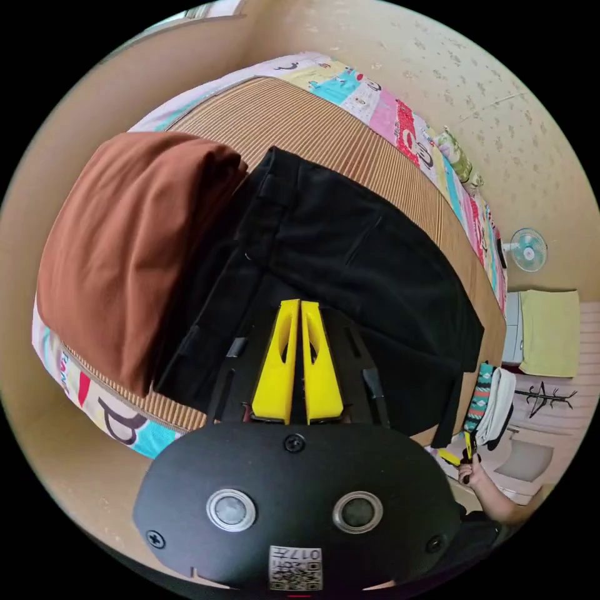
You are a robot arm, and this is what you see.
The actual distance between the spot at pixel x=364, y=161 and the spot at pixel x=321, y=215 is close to 25.0cm.
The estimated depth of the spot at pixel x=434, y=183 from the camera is 44.3cm.
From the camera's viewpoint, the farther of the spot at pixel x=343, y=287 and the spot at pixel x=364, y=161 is the spot at pixel x=364, y=161.
